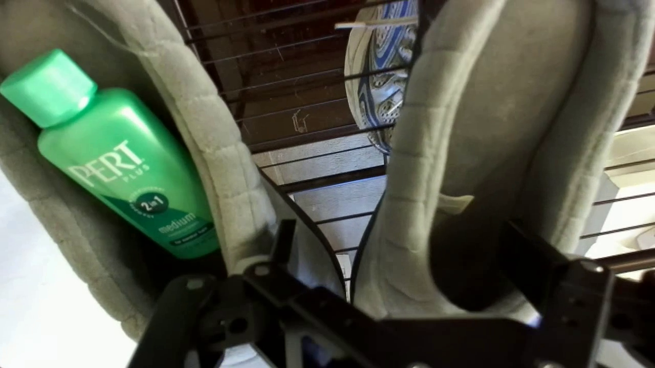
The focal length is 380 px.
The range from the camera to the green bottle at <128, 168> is 0.13 m.
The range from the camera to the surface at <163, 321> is 0.09 m.
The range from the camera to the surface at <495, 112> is 0.15 m.
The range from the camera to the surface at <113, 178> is 0.13 m.
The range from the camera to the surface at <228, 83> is 0.51 m.
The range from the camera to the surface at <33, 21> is 0.12 m.
